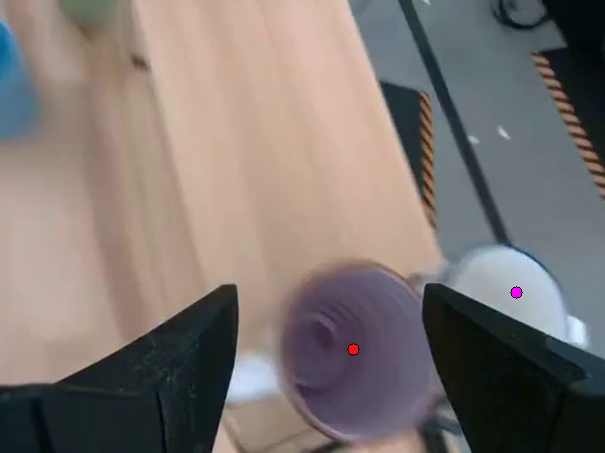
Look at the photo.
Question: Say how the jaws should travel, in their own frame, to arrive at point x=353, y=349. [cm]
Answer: 2.4 right, 10.6 down, 11.9 forward

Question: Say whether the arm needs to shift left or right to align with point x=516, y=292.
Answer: right

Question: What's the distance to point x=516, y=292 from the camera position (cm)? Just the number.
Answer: 23.4

